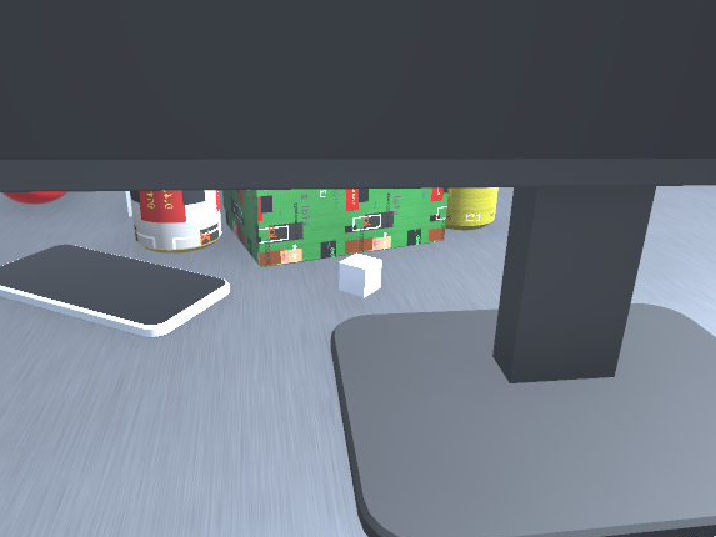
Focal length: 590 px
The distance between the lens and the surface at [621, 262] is 26.8 centimeters.
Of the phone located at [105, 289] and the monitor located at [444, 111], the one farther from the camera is the phone.
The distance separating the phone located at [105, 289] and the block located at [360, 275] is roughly 16.1 centimeters.
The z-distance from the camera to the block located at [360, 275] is 38.9 centimeters.
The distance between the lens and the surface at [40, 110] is 20.4 centimeters.
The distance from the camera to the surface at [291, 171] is 22.3 centimeters.
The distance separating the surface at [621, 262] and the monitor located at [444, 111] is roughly 11.5 centimeters.
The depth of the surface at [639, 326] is 34.3 centimeters.
